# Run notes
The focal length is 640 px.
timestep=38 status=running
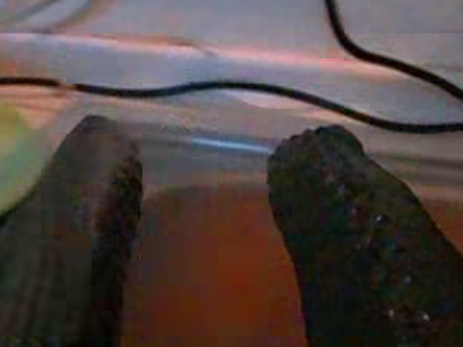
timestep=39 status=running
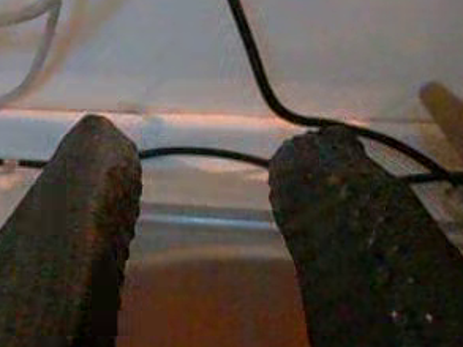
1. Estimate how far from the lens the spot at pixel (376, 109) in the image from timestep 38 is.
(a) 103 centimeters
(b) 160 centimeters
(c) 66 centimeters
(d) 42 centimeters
d
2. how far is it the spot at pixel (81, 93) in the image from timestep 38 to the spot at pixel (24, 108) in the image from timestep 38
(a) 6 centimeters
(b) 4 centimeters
b
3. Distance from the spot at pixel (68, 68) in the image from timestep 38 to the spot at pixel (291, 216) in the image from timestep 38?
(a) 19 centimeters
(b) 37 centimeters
b
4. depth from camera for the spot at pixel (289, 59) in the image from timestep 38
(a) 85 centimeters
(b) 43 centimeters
b
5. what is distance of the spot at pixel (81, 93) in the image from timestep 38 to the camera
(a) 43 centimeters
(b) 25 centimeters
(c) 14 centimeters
a
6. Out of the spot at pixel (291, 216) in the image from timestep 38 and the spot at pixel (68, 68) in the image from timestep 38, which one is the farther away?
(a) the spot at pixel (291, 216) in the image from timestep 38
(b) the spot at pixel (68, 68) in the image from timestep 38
b
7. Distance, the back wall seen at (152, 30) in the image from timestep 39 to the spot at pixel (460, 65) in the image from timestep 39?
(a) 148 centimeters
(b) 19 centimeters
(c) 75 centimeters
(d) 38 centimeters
b
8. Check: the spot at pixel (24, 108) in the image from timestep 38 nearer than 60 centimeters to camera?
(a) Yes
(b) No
a
